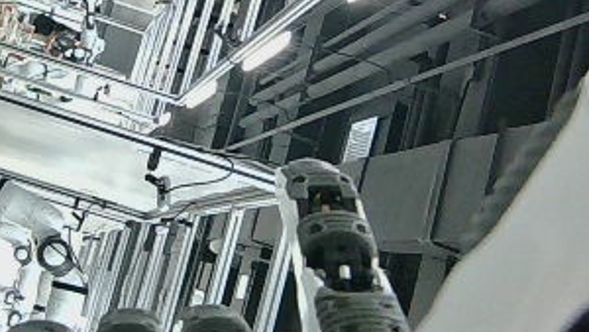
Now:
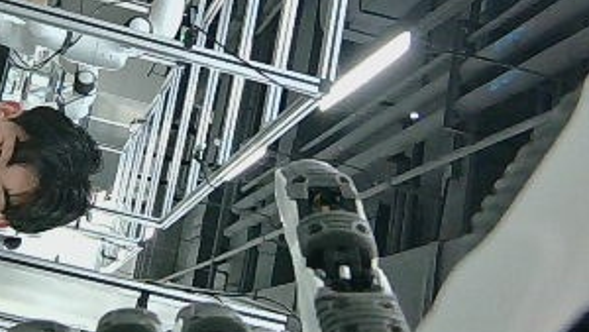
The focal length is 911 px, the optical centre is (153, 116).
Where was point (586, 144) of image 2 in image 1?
on the gripper
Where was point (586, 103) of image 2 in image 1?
on the gripper
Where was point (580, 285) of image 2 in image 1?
on the gripper
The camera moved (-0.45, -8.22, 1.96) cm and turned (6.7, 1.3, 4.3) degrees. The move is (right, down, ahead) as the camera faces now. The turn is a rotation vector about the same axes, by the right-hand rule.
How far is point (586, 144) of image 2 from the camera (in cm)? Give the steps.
Same point in image 1: it moves with the camera, so can't triangulate
Estimated depth ≈ 8.3 cm
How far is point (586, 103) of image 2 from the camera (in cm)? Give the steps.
Same point in image 1: it moves with the camera, so can't triangulate
Estimated depth ≈ 8.6 cm
